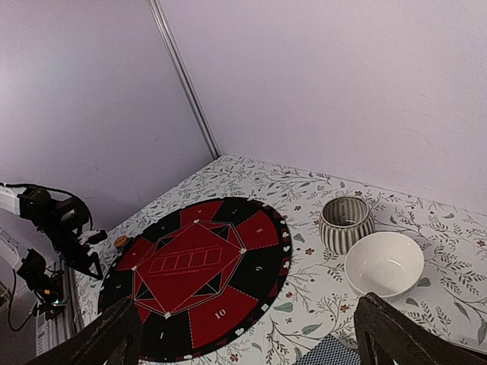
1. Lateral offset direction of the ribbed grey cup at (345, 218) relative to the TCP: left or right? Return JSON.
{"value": "right"}
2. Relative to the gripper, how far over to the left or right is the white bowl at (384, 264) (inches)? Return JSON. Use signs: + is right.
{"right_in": 8.4}
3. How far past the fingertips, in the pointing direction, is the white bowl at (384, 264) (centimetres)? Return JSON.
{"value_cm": 19.5}
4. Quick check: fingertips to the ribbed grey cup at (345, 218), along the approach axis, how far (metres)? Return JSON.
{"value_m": 0.331}
